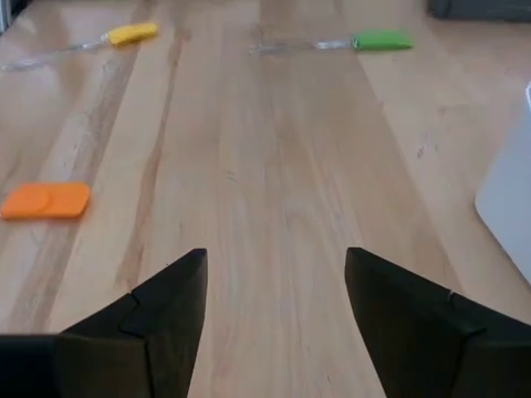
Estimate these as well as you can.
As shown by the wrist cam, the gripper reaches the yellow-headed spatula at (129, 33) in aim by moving up.
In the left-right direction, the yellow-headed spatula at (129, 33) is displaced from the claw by 14 cm left.
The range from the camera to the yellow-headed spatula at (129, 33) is 41 cm.
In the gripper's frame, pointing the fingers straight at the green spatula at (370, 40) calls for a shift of 13 cm right and 8 cm up.
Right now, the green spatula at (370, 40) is 35 cm from the gripper tips.
